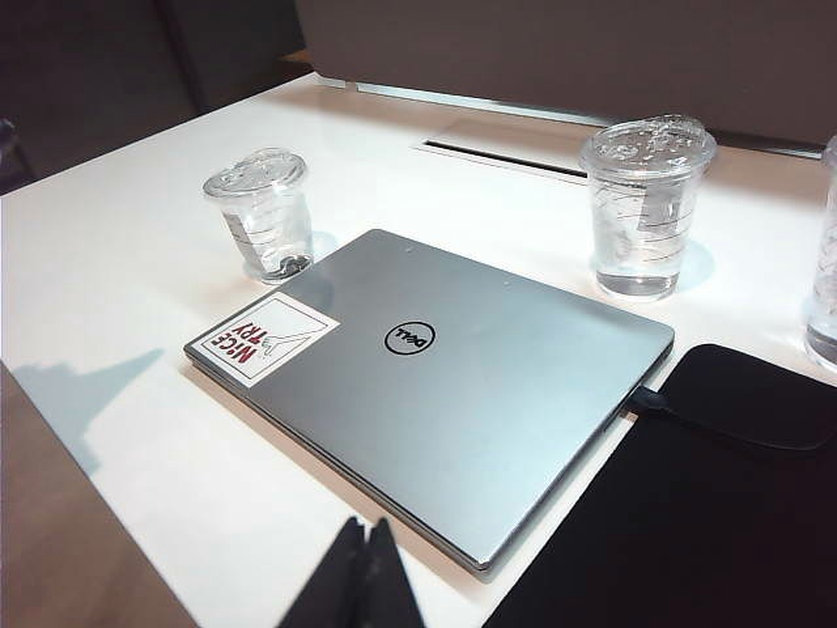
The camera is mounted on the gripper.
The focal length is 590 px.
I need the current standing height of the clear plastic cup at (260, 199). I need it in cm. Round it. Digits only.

11

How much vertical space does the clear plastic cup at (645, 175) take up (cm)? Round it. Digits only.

13

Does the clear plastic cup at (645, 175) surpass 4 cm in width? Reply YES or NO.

YES.

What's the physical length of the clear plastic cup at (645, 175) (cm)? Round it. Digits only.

14

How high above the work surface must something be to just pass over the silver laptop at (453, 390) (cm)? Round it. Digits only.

2

